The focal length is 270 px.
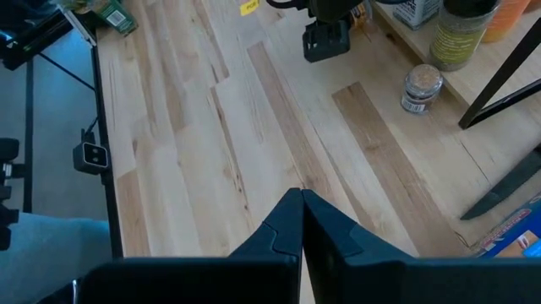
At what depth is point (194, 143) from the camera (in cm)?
45.6

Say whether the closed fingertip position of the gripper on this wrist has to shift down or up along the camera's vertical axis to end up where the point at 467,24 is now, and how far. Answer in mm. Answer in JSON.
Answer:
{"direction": "up", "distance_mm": 134}

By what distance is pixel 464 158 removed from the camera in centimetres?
31.9

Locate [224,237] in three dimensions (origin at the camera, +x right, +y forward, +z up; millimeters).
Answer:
(-73, 390, -121)

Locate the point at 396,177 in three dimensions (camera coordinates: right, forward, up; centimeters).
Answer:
(14.9, 33.8, -3.1)

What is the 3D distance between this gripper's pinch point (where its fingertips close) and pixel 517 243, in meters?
0.245

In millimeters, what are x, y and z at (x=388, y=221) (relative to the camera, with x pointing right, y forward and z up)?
(135, 326, -83)

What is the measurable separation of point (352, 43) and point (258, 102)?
169 mm

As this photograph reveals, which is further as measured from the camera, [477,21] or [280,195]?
[280,195]

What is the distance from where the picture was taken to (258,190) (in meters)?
0.394

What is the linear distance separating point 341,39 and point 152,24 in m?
0.466

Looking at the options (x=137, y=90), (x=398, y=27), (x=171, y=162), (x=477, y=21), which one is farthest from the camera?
(x=137, y=90)

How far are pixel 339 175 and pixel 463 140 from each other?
0.499 ft

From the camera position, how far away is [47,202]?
5.311 ft

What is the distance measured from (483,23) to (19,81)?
2941mm

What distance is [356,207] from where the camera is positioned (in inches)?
13.52

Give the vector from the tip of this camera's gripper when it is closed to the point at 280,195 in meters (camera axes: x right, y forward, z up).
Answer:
(-0.004, 0.272, -0.041)

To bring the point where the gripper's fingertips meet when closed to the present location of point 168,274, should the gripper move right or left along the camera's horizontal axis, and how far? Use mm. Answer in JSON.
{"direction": "left", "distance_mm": 24}

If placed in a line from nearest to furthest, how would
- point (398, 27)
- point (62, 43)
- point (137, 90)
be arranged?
point (398, 27) < point (137, 90) < point (62, 43)

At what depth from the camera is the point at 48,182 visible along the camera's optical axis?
1.671m

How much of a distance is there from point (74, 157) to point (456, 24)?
56.7 cm

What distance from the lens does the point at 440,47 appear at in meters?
0.281

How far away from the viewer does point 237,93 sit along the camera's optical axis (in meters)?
0.457

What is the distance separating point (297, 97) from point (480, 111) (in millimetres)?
228

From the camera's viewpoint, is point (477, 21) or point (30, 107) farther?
point (30, 107)

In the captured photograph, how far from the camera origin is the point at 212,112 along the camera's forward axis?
462mm

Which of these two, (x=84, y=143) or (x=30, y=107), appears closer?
(x=84, y=143)
